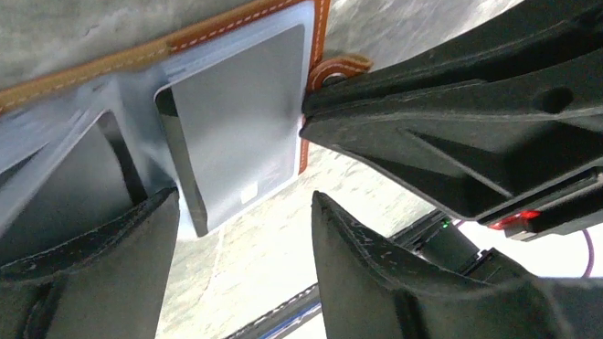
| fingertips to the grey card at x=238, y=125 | 27 millimetres |
